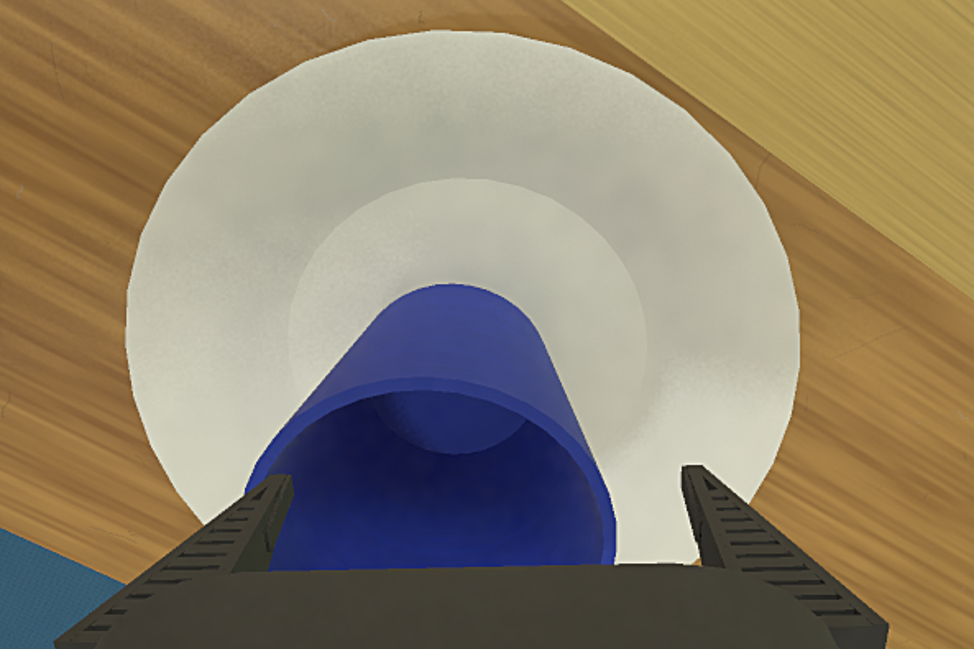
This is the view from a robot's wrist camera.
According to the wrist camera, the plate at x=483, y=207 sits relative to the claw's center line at 0.024 m up.
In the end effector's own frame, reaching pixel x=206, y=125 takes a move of 0.080 m to the left, 0.046 m up and 0.104 m forward.
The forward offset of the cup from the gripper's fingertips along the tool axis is 0.095 m.
